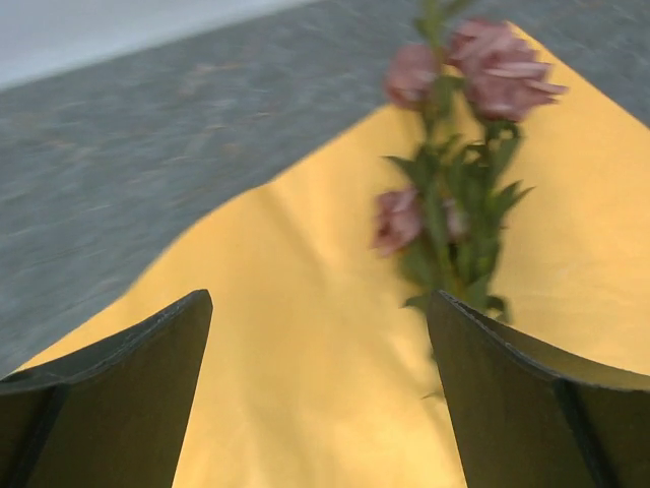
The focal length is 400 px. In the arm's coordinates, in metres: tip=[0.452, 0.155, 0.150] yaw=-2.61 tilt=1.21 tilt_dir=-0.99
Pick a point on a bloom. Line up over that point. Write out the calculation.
Bloom: at (411, 73)
Spot straight below the gripper: (346, 339)
Offset right in the picture ≈ 0.058 m
Offset up in the picture ≈ 0.186 m
Picture right, in the arm's axes = (cos(yaw), sin(yaw)) = (cos(-2.61), sin(-2.61)) = (-0.862, -0.507)
Picture up, in the arm's axes = (-sin(yaw), cos(yaw)) = (0.507, -0.862)
Move = offset right × picture right + offset up × picture up = 0.058 × (-0.862, -0.507) + 0.186 × (0.507, -0.862) = (0.044, -0.190) m
Goal = tip + move = (0.452, 0.155) + (0.044, -0.190) = (0.496, -0.035) m
Distance to move = √(0.044² + (-0.190)²) = 0.195 m
Lined up before the move (within 0.02 m)? 0.195 ≥ 0.02, so no
